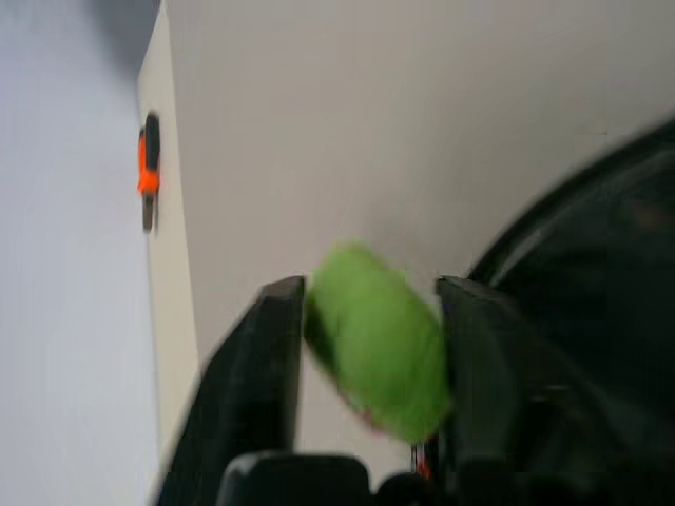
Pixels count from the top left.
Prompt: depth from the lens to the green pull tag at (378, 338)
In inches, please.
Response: 3.4 in

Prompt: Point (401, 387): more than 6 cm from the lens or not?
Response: Yes

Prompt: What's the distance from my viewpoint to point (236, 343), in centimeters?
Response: 7.2 cm

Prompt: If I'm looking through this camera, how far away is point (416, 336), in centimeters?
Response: 8.8 cm

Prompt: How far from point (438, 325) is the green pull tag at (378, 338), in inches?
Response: 0.6 in

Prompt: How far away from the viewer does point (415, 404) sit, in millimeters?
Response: 85 mm

